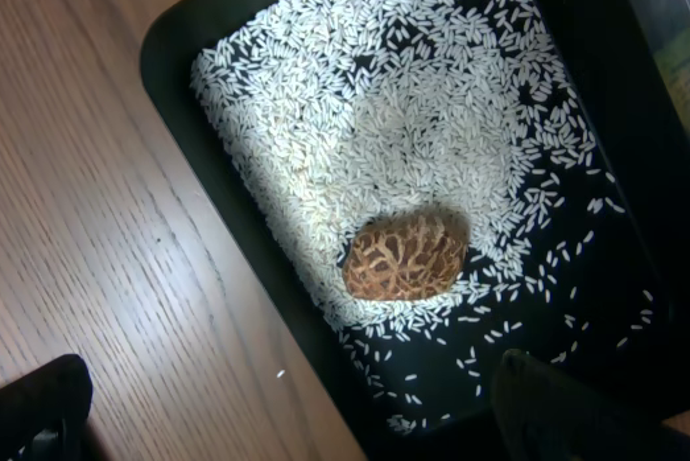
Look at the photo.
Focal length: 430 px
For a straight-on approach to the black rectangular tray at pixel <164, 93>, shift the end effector sixty-four millimetres left and thirty-six millimetres up.
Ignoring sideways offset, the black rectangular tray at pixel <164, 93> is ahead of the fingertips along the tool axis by one hundred fifty-four millimetres.
